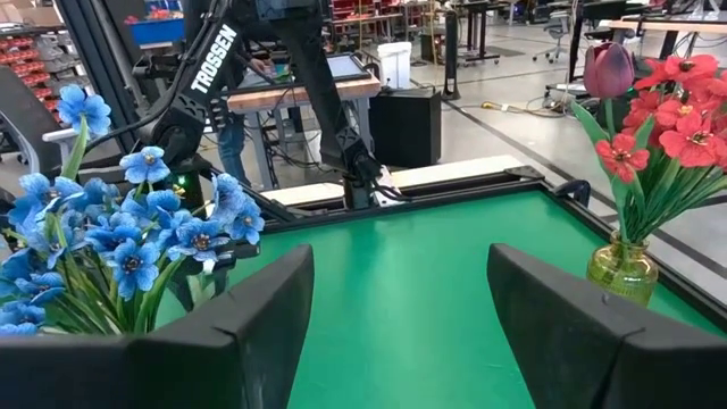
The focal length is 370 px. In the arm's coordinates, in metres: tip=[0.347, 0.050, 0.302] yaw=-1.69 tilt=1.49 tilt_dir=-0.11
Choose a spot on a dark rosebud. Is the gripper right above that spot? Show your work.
Dark rosebud: pixel (609, 68)
Spot straight below the gripper: below the image
Offset right in the image ≈ 0.191 m
Offset up in the image ≈ 0.220 m
Image right, in the arm's axes = (cos(yaw), sin(yaw)) = (cos(-1.69), sin(-1.69)) = (-0.119, -0.993)
Image up, in the arm's axes = (-sin(yaw), cos(yaw)) = (0.993, -0.119)
Move = offset right × image right + offset up × image up = 0.191 × (-0.119, -0.993) + 0.220 × (0.993, -0.119) = (0.196, -0.216) m
New position = tip + move = (0.347, 0.050) + (0.196, -0.216) = (0.543, -0.166) m
Distance to move = √(0.196² + (-0.216)²) = 0.292 m
Lined up (within 0.02 m)? 0.292 ≥ 0.02, so no
